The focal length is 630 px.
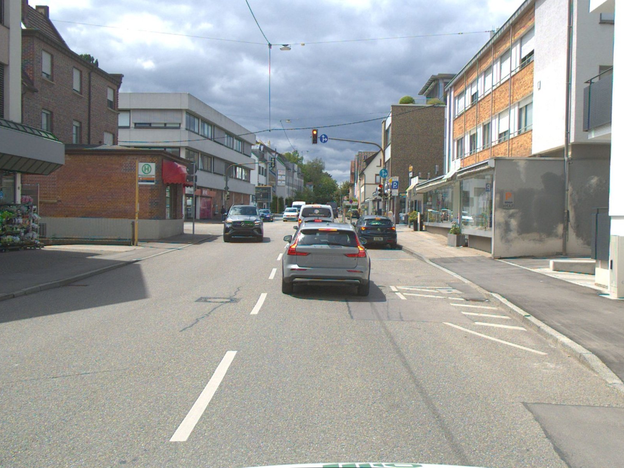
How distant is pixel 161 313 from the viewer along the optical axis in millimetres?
10344

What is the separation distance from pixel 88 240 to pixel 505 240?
17.5 metres

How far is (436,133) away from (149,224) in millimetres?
35658

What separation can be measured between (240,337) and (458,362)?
2848 mm

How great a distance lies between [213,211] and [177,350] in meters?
69.6

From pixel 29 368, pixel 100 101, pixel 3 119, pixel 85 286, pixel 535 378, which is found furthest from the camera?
pixel 100 101

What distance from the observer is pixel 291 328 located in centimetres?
894

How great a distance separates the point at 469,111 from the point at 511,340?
31.4m

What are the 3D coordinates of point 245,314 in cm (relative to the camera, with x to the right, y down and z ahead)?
(-106, 124, 1016)

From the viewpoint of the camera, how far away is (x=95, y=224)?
31449 millimetres

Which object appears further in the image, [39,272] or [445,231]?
[445,231]

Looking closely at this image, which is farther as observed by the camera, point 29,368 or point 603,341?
point 603,341

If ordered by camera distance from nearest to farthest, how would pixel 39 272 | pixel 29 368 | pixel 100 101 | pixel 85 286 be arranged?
pixel 29 368, pixel 85 286, pixel 39 272, pixel 100 101

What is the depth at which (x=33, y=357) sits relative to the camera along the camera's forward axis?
23.5ft

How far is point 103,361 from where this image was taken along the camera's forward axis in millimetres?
6940

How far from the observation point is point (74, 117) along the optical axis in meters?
37.3

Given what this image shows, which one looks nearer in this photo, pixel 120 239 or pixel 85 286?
pixel 85 286

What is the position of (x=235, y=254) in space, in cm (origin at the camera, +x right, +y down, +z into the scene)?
(-292, 76, 2420)

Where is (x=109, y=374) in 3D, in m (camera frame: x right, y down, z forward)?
(-2.01, 1.33, 6.39)

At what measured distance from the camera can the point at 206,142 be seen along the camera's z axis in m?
70.5

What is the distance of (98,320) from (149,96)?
58314 millimetres

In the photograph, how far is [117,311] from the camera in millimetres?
10599

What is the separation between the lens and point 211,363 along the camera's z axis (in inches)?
271
